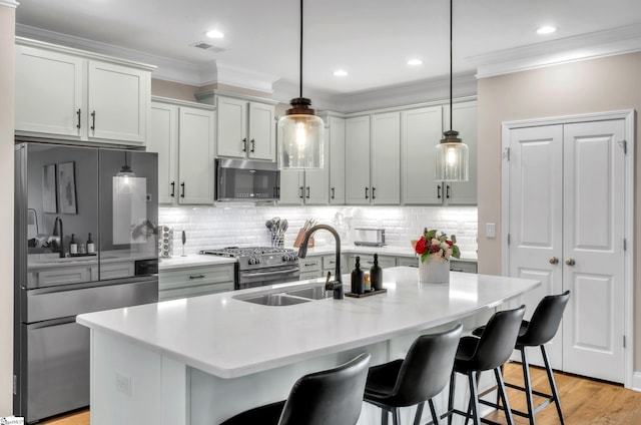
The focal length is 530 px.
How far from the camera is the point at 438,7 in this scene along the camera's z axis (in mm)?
3619

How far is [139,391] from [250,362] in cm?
66

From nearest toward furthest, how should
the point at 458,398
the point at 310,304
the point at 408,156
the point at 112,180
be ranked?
1. the point at 310,304
2. the point at 458,398
3. the point at 112,180
4. the point at 408,156

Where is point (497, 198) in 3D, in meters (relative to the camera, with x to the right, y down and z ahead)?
(1.60, -0.12, 4.82)

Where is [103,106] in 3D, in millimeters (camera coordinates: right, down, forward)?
(-1634, -796, 4016)

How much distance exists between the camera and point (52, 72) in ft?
12.2

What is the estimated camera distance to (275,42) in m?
4.42

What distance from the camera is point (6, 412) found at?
3387 mm

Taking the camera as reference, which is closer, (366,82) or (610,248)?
(610,248)

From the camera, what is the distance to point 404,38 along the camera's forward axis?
4.28 m

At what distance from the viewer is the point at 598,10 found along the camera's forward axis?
3658mm

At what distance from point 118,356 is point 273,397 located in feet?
2.23

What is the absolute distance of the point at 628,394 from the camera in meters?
4.00

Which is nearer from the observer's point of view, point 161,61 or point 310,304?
point 310,304

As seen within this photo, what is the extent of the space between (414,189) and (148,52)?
295 centimetres

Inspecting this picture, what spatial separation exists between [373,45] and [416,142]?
4.95ft

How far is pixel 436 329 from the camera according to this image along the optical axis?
3.03 meters

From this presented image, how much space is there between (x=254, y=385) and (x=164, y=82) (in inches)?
143

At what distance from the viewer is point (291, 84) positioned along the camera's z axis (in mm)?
5957

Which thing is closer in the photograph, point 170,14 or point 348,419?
point 348,419

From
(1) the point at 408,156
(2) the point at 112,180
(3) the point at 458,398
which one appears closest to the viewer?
(3) the point at 458,398

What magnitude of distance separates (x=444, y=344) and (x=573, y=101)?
3.07m

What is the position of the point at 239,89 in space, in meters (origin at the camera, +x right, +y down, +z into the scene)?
(-0.81, -1.24, 5.37)
